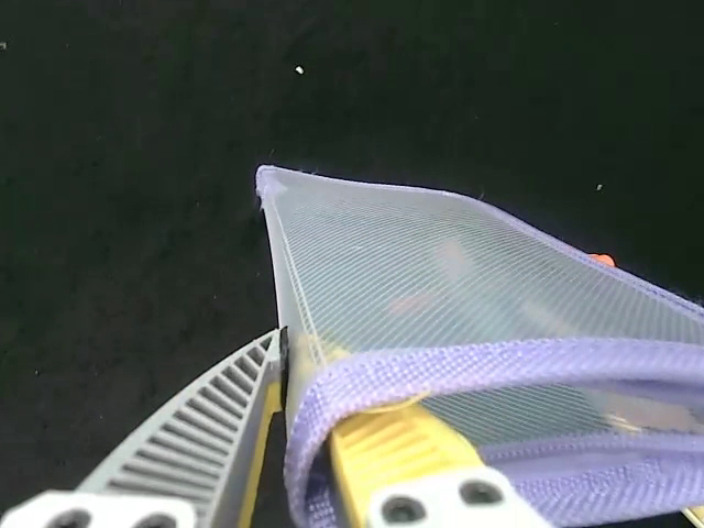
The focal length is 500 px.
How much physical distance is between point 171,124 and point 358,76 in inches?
4.78

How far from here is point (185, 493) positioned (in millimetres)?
81

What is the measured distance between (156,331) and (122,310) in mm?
23

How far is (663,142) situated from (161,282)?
0.318 m

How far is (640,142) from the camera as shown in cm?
31.3

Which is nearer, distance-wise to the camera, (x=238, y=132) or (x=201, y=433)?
(x=201, y=433)

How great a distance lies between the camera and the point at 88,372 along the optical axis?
28.1 cm

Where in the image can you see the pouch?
[440, 297]

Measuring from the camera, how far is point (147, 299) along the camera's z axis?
28.8cm

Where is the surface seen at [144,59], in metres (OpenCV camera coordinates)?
(-0.124, -0.125, 0.318)

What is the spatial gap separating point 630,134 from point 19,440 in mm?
401

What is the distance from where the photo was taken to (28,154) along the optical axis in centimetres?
30.1

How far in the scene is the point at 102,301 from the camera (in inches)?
11.32

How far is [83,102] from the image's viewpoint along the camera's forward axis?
0.310 metres

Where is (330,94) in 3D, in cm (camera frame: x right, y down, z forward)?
(-0.6, -10.4, 31.8)

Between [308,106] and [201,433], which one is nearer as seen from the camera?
[201,433]

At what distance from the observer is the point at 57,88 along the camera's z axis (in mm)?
311
